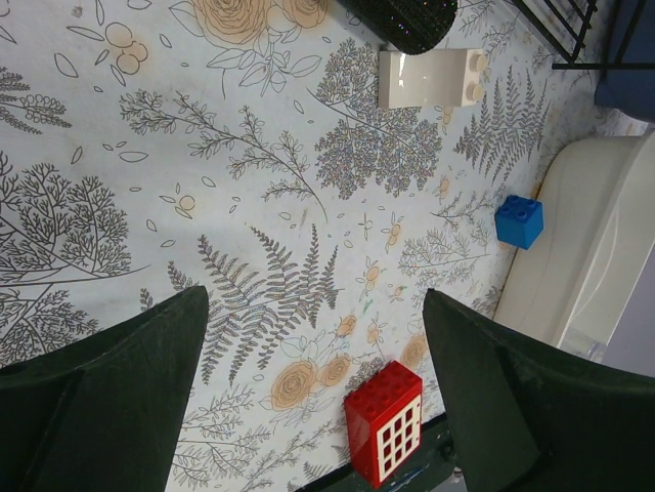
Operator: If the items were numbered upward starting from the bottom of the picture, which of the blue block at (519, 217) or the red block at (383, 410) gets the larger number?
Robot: the blue block
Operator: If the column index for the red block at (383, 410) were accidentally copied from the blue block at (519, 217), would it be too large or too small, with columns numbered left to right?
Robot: too large
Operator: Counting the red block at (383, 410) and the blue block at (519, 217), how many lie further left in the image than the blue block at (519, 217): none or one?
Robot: one
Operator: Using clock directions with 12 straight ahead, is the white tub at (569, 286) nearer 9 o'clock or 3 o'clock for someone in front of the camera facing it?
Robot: 9 o'clock
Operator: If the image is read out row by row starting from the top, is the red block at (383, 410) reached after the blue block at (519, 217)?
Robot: yes
